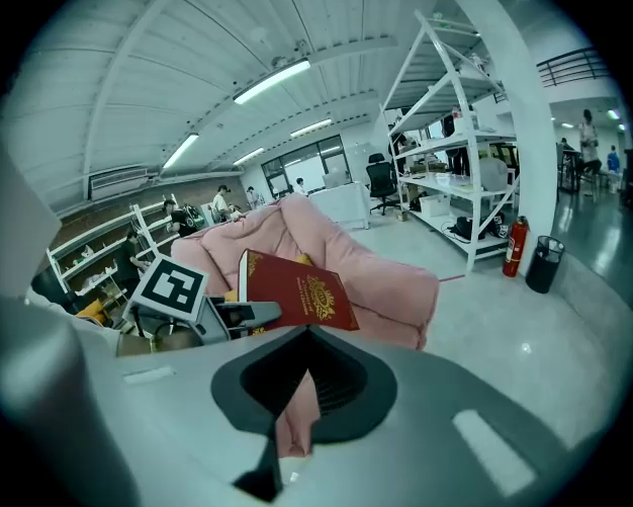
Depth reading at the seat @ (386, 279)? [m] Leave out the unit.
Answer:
0.40
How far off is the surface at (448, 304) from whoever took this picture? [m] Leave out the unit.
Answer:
0.79
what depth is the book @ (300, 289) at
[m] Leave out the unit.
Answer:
0.29
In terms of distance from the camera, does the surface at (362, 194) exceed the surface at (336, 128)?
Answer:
nope
